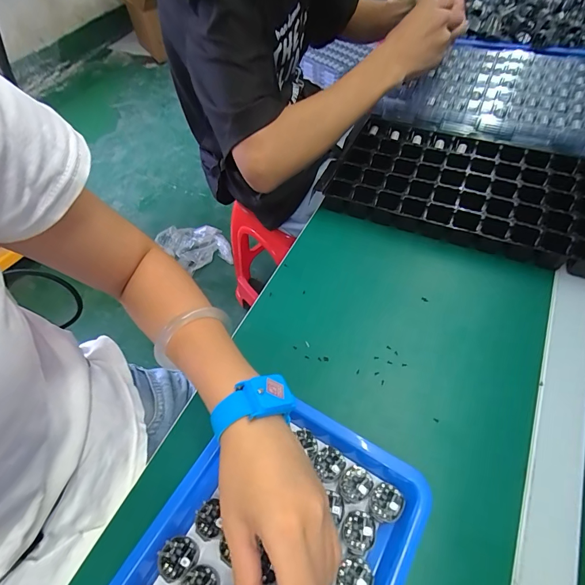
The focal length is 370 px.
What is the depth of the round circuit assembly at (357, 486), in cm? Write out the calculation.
Opposite edges: (355, 465), (355, 503)
Actual span ≈ 3.1 cm
Span in the image = 503 - 465 = 38 px
Depth = focal length * actual span / span in the image = 370 * 3.1 / 38 = 30.2 cm
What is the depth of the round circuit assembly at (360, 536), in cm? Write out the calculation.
Opposite edges: (358, 510), (358, 556)
Actual span ≈ 3.5 cm
Span in the image = 556 - 510 = 46 px
Depth = focal length * actual span / span in the image = 370 * 3.5 / 46 = 28.2 cm
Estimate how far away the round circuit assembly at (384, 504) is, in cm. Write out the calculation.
Opposite edges: (386, 482), (386, 522)
Actual span ≈ 3.2 cm
Span in the image = 522 - 482 = 40 px
Depth = focal length * actual span / span in the image = 370 * 3.2 / 40 = 29.6 cm
